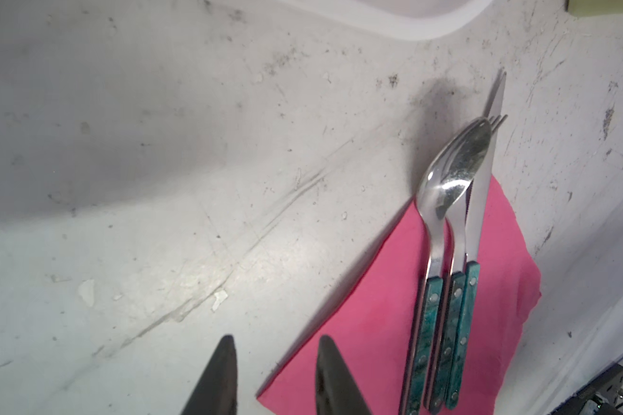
Input: how do i move the hand so it points straight at the silver spoon near x=448, y=178, left/right and up/down
Output: Pointing the fingers straight at the silver spoon near x=448, y=178 calls for a shift of 9.7 centimeters to the right and 0.4 centimeters up.
Input: Compared with the jaws, is the bright pink paper napkin near x=369, y=326 on the left or the right?
Output: In the photo, the bright pink paper napkin near x=369, y=326 is found to the right of the gripper.
Input: How far is the bright pink paper napkin near x=369, y=326 beyond where the jaws currently end, along the gripper axis?
Output: The along-axis distance from the fingertips to the bright pink paper napkin near x=369, y=326 works out to 7.6 centimeters.
Input: Range to the silver spoon near x=448, y=178?
Output: By my estimate, the silver spoon near x=448, y=178 is 18.1 centimeters from the camera.
